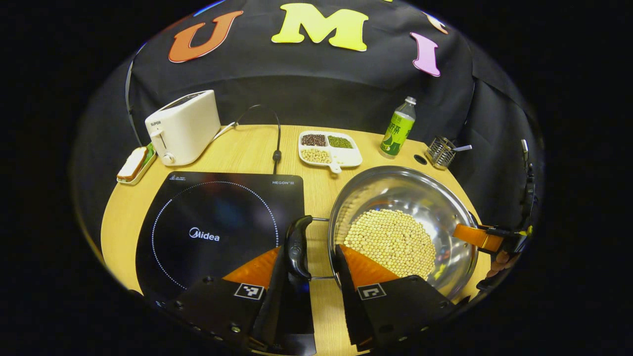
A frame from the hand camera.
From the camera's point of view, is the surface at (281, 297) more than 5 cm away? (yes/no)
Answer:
yes
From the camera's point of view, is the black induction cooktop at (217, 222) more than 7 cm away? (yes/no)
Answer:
yes
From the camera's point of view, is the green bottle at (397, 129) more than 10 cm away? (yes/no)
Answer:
yes
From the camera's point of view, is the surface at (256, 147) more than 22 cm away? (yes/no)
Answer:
yes
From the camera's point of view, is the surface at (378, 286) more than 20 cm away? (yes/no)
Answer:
no
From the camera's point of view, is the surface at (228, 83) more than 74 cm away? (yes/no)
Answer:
no
